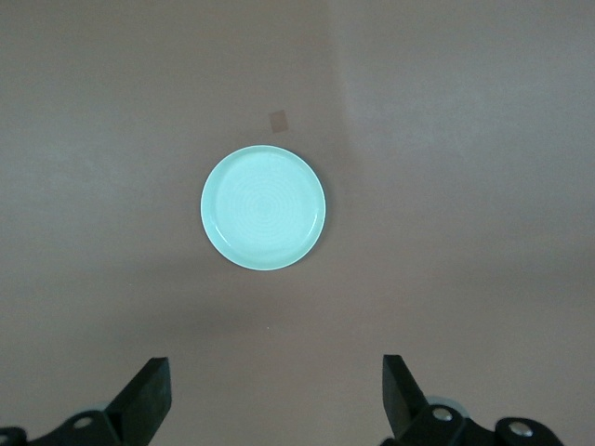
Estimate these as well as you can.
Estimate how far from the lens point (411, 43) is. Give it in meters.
around 0.514 m
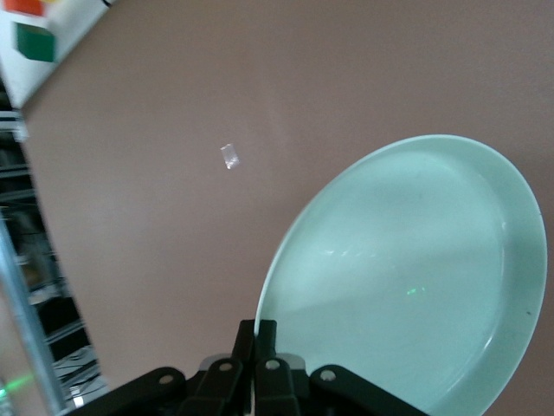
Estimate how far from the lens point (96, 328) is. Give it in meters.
around 0.850 m
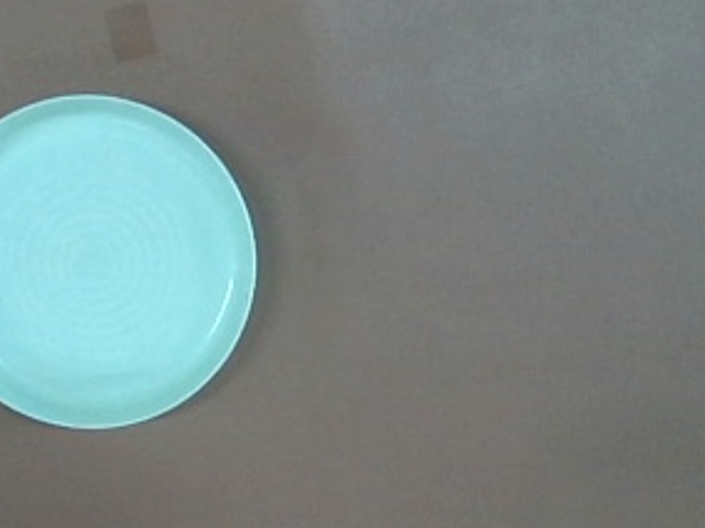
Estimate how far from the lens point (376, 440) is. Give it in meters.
around 0.563 m
